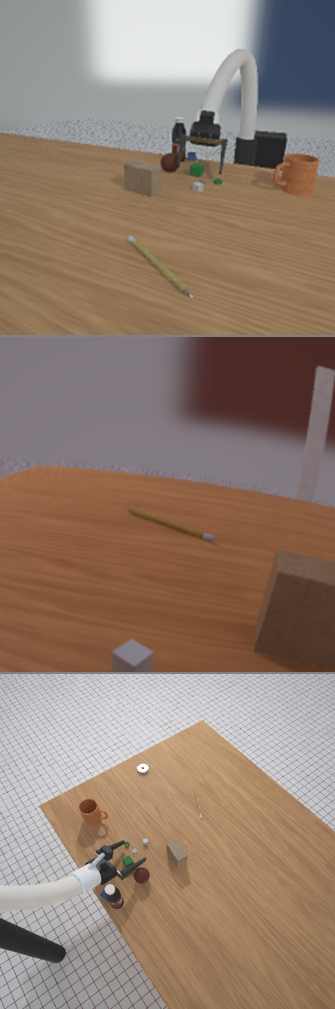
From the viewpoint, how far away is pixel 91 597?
0.262 metres

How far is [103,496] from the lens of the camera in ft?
1.865

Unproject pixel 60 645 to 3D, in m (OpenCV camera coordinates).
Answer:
(-0.071, 0.092, 0.198)

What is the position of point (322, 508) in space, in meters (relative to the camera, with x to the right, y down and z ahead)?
(0.354, -0.002, 0.709)

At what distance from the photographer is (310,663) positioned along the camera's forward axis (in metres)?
0.203

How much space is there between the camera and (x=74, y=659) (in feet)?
0.615

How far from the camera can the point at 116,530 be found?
1.366 ft

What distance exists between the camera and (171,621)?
0.791 ft

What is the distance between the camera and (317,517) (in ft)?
2.026

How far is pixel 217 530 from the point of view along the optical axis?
459 millimetres

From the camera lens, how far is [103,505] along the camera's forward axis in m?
0.516
